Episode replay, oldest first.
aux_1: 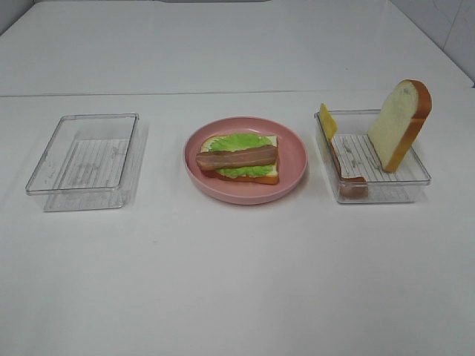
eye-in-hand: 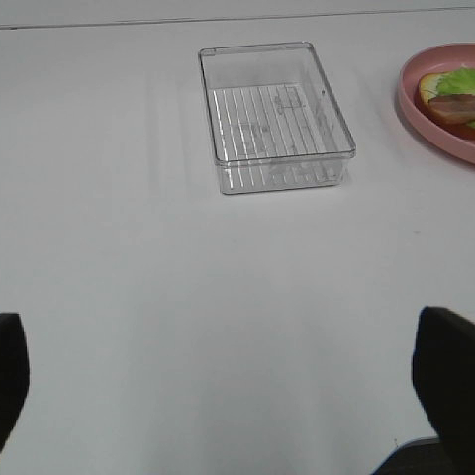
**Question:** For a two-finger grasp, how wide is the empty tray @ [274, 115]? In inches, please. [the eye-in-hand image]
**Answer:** about 5.6 inches

